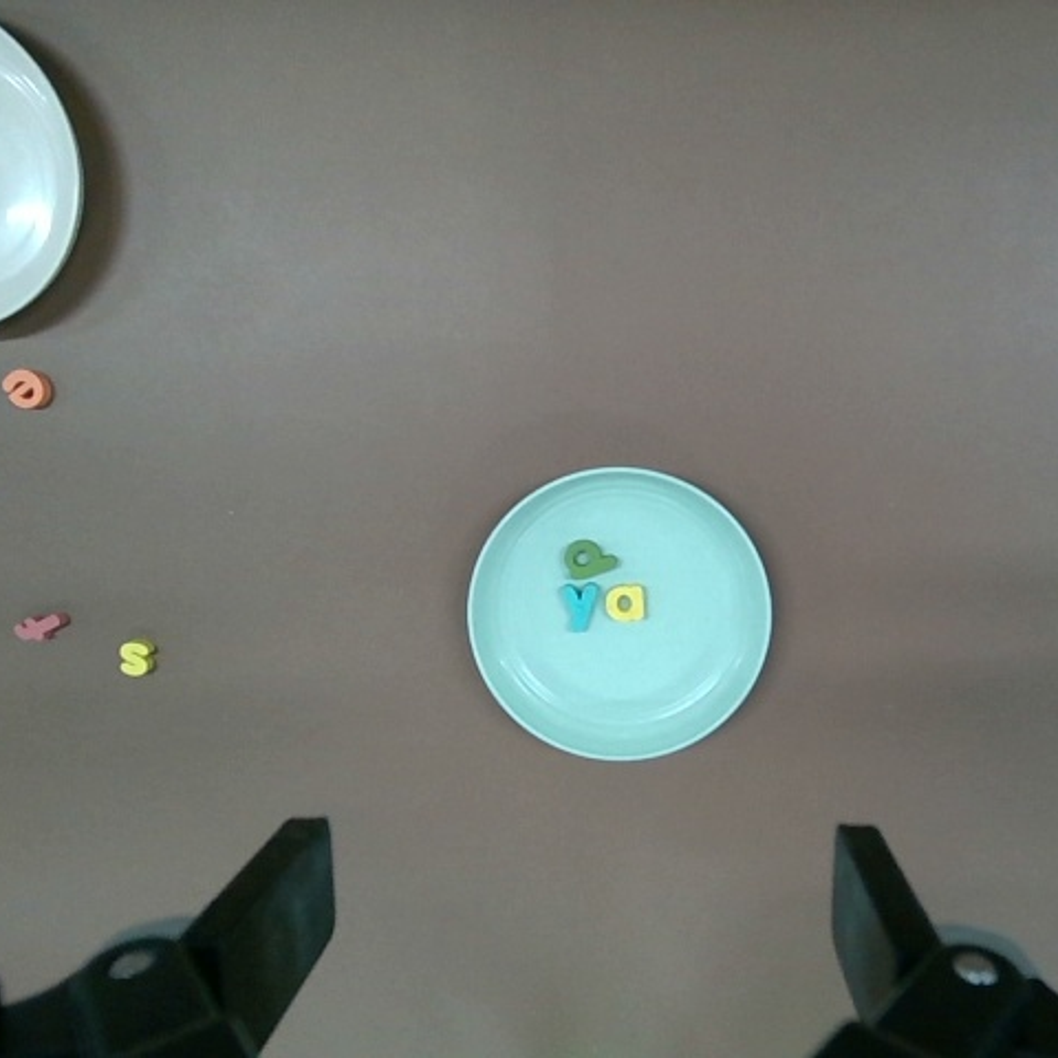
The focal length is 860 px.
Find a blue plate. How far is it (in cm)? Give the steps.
Pixel: (629, 655)
Edges: (468, 613), (770, 613)
Size in the image = 770 - 468 = 302 px
Actual size ≈ 19.8 cm
Distance = focal length · actual size / size in the image = 860 · 19.8 / 302 = 56.4 cm
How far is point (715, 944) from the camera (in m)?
0.625
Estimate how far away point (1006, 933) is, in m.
0.616
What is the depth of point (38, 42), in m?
0.531
